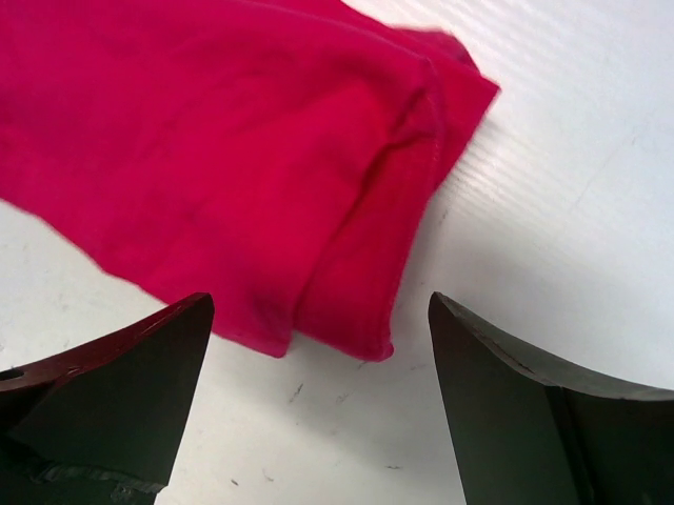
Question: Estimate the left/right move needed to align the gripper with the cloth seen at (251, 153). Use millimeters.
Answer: For the cloth seen at (251, 153): 29 mm left.

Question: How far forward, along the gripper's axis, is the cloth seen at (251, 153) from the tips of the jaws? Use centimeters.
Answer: 6 cm or so.

